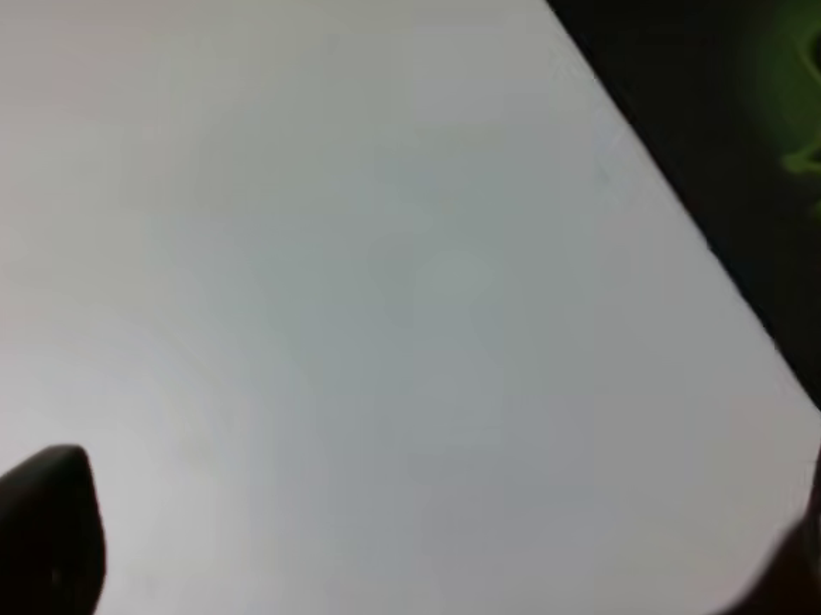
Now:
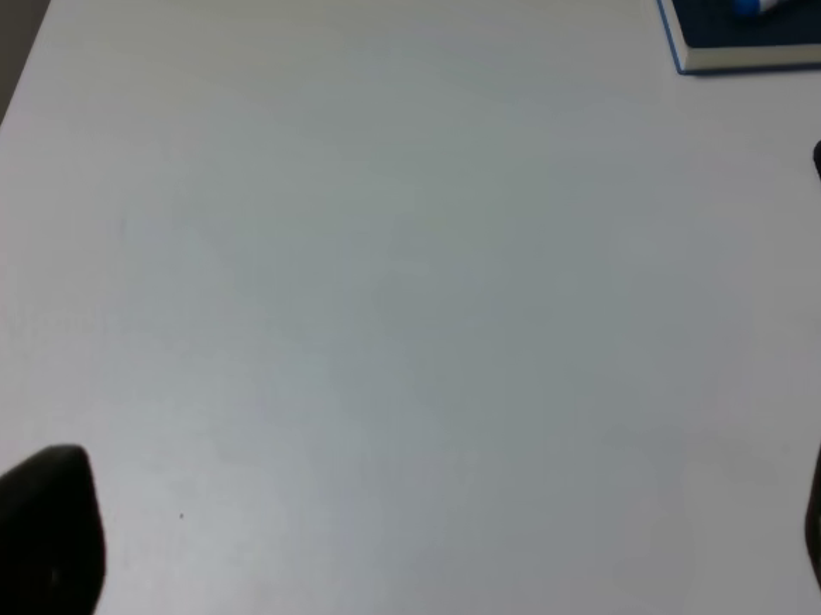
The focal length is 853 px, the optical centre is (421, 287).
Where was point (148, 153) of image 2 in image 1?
out of view
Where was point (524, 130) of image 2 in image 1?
[270, 34]
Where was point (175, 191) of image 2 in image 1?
out of view
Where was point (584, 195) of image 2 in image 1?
[350, 88]
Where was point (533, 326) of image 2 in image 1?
[336, 241]
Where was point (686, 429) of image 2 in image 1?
[501, 295]
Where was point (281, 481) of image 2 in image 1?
[133, 476]
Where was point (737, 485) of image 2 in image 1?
[556, 333]
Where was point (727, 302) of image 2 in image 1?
[510, 159]
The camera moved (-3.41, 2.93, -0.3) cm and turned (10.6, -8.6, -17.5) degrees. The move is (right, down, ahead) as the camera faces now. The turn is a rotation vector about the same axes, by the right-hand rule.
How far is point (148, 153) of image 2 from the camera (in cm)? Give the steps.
In image 1: out of view, so can't triangulate
Depth ≈ 42.8 cm
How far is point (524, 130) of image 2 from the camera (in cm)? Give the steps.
In image 1: (270, 34)
Lens distortion: small
With the camera's turn undone = (270, 34) rotated by (-10.6, 8.6, 17.5) degrees = (457, 185)
Shift in x = 457 − 524 = -67 px
Pixels from centre = 457 − 421 = 36 px
Depth = (focal length × move right − pixels from centre × move ahead) / shift = (853 × (-3.41) − 36 × (-0.3)) / (-67) = (-2908.73 − (-10.8)) / (-67) = -2897.93 / (-67) = 43.3 cm
